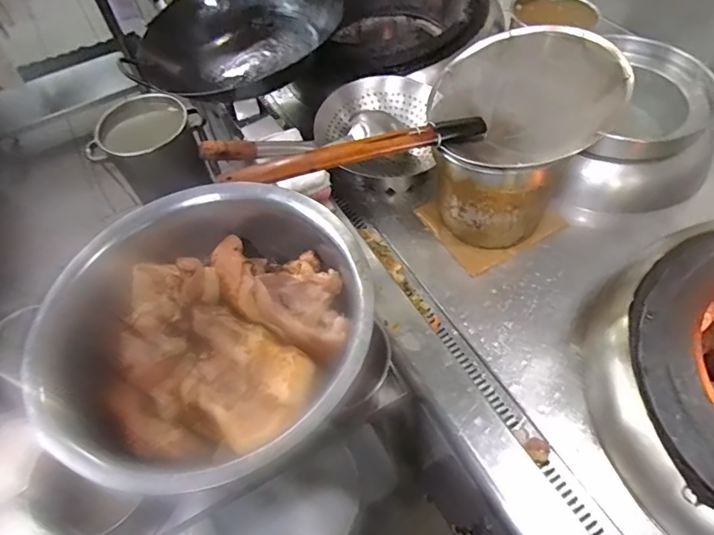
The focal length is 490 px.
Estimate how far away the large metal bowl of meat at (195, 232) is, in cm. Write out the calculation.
Edge pixels: (26, 338), (371, 338)
Physical span ≈ 41.9 cm
Span in the image = 371 - 26 = 345 px
Distance = focal length · physical span / span in the image = 490 · 41.9 / 345 = 59.5 cm
